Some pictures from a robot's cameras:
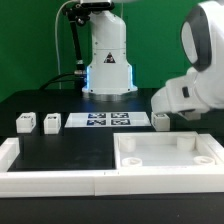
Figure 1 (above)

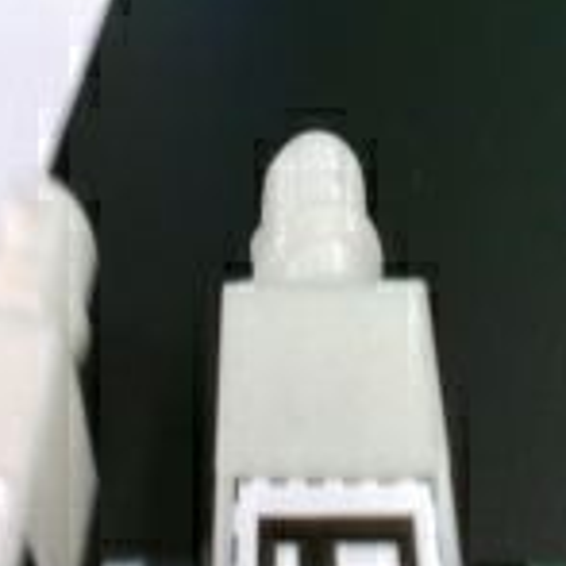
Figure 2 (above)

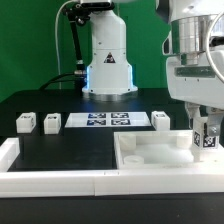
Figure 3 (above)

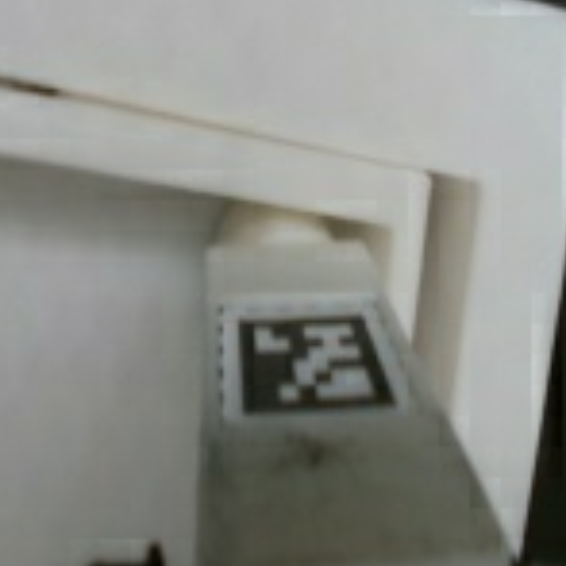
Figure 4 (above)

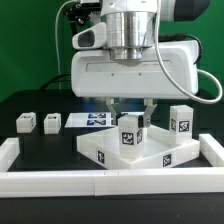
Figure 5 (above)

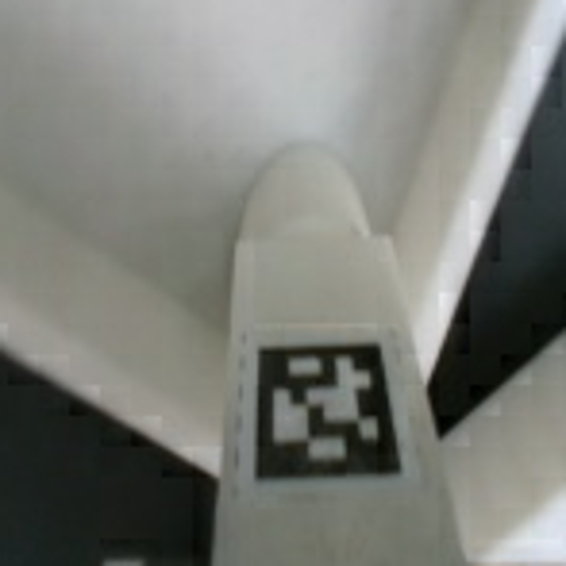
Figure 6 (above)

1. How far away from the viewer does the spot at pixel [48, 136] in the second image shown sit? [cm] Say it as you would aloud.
Eighteen centimetres
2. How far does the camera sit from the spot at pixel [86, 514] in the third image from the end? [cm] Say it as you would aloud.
Fifteen centimetres
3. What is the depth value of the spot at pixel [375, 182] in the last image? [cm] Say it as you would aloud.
Fifteen centimetres
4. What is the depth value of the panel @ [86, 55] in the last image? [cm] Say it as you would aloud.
Fourteen centimetres
